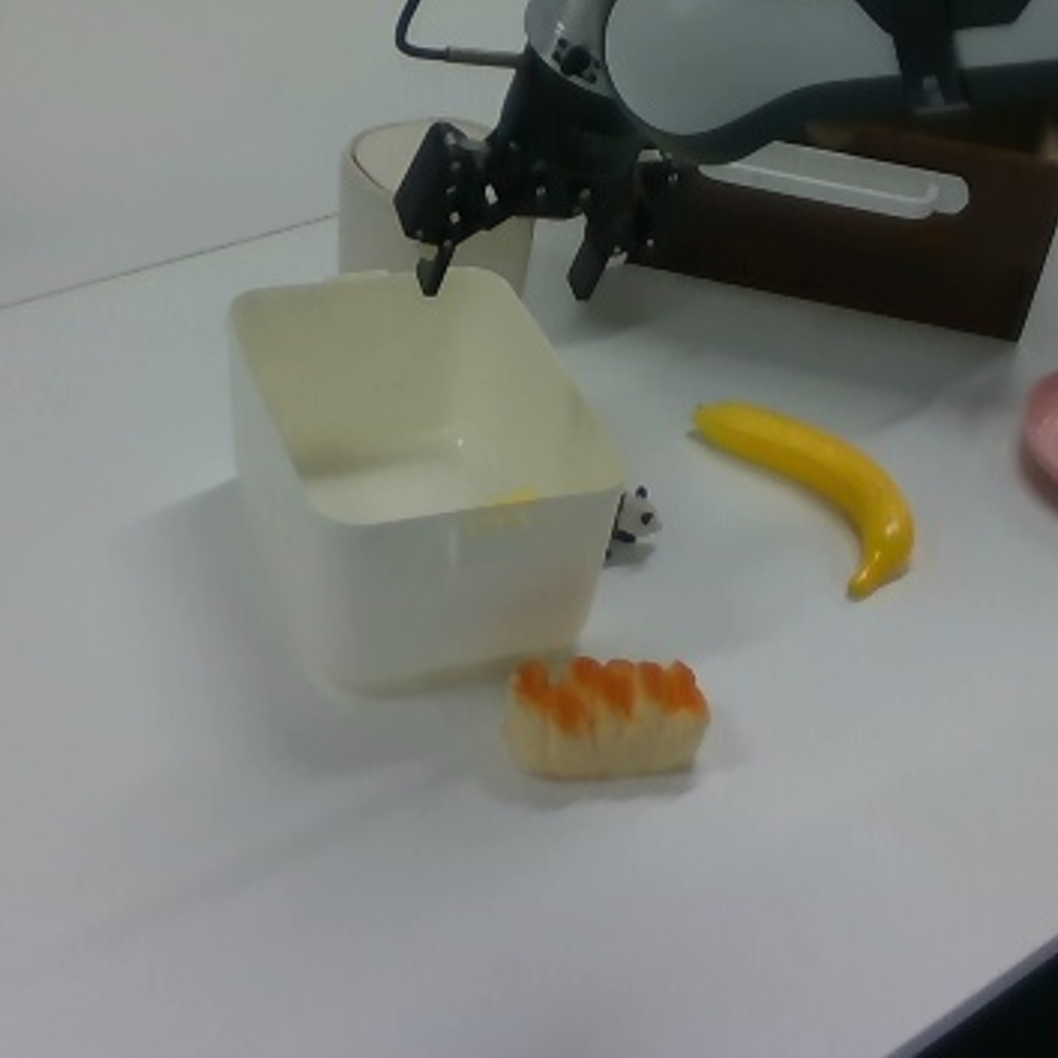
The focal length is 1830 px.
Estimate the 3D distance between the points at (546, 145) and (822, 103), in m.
0.23
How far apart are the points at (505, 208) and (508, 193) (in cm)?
0.8
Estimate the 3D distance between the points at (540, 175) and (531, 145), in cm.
3.3
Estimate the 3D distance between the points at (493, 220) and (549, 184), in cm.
3.5
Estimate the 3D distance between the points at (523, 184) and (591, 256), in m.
0.09
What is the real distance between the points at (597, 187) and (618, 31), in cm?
23.4
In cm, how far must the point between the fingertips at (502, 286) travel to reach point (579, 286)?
4.4
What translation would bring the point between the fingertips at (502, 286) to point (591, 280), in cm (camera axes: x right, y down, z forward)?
4.9, -0.3, -0.1
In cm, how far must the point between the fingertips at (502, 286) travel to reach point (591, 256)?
5.2
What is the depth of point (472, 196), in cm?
94.9
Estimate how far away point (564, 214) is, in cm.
96.1
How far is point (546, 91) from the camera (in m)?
0.88
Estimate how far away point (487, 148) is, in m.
0.92
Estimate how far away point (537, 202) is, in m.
0.94
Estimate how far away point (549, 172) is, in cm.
93.4
